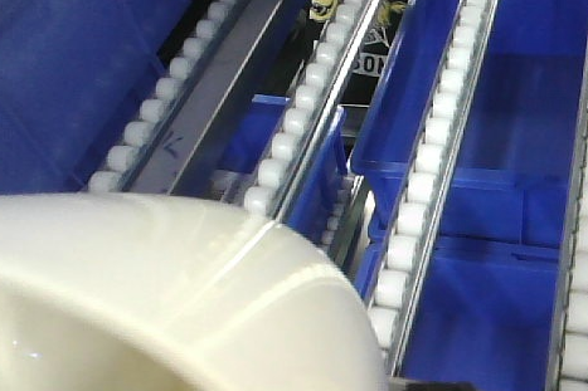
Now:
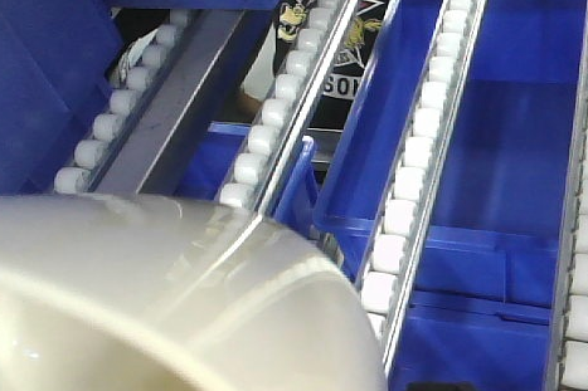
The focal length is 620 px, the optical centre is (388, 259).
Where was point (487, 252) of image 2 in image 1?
[507, 189]
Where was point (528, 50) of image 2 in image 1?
[542, 24]
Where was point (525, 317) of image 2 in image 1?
[539, 256]
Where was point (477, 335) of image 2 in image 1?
[496, 273]
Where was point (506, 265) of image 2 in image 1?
[523, 206]
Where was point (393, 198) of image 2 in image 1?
[432, 117]
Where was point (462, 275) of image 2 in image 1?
[483, 218]
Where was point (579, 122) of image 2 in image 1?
out of view
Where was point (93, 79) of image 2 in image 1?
[170, 28]
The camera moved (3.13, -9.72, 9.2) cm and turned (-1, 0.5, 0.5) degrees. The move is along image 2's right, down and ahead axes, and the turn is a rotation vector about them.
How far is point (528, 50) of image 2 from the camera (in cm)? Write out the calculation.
Same point in image 1: (542, 24)
Lens distortion: small
With the camera's turn undone = (542, 24) rotated by (1, -0.5, -0.5) degrees = (535, 11)
Parallax in y = 11 - 50 = -39 px
Pixels from centre = 11 - 259 = -248 px
Depth = (focal length × move down - pixels from centre × move ahead) / parallax = (620 × (-9.72) - (-248) × 9.2) / (-39) = (-6026.4 - (-2281.6)) / (-39) = -3744.8 / (-39) = 96.0 cm
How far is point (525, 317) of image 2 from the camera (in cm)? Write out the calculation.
Same point in image 1: (539, 256)
Lens distortion: small
With the camera's turn undone = (539, 256) rotated by (1, -0.5, -0.5) degrees = (533, 244)
Parallax in y = 244 - 317 = -73 px
Pixels from centre = 244 - 259 = -15 px
Depth = (focal length × move down - pixels from centre × move ahead) / parallax = (620 × (-9.72) - (-15) × 9.2) / (-73) = (-6026.4 - (-138)) / (-73) = -5888.4 / (-73) = 80.7 cm
